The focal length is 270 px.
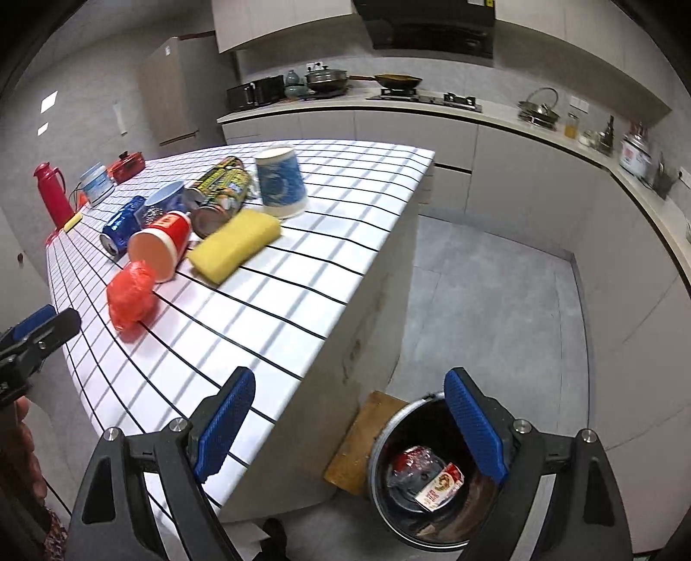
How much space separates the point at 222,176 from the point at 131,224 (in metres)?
0.19

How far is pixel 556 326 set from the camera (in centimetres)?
111.0

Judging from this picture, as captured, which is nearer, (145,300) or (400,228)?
(145,300)

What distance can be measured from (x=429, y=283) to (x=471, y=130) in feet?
3.06

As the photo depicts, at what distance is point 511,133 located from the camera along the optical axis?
104.8 cm

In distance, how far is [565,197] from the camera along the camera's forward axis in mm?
1120

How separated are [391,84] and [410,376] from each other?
1.76 metres

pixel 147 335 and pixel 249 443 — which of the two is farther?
pixel 147 335

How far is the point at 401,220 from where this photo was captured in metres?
0.35

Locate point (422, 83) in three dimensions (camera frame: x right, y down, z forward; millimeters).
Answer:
(556, -1607, 1449)

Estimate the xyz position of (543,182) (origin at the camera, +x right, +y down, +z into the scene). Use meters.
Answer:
(1.158, -0.687, 1.144)

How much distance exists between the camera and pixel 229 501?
129 millimetres

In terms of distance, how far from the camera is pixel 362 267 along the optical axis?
25.7 cm

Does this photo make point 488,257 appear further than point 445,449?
Yes

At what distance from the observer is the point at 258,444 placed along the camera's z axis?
154 mm

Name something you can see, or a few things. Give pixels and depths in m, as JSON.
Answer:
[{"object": "red bag", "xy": [129, 298], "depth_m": 0.193}, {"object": "wooden board", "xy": [363, 440], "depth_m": 0.532}, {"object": "black bin", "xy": [431, 478], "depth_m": 0.434}]

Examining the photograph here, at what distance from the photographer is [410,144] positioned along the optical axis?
4.623ft

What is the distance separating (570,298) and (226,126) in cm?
293.4
